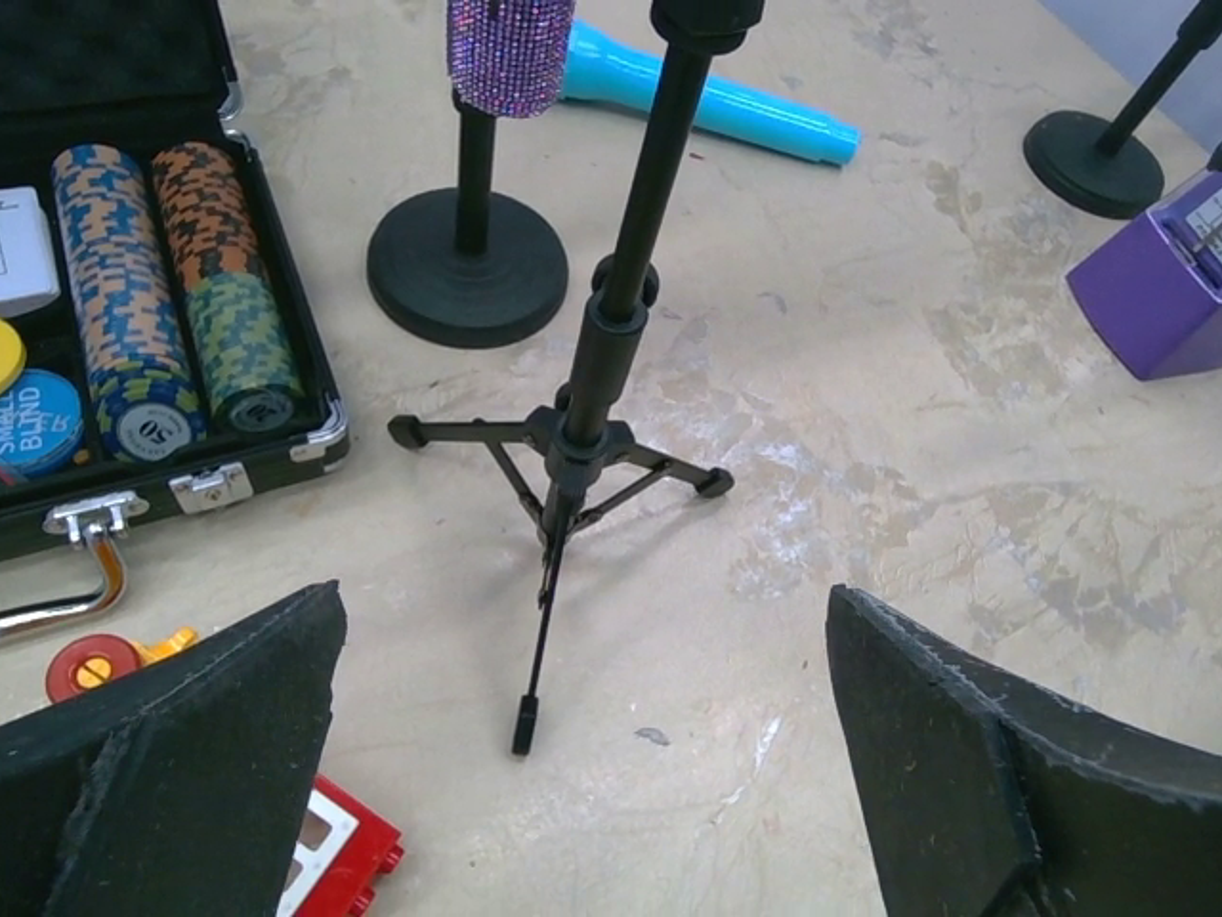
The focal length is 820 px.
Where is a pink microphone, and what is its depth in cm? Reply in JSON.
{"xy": [501, 67], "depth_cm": 25.4}
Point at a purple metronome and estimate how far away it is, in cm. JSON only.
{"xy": [1221, 258], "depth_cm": 48.1}
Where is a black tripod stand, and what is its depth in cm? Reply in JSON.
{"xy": [568, 430], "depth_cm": 29.5}
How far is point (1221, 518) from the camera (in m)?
0.476
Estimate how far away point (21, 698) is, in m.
0.309
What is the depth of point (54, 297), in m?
0.373
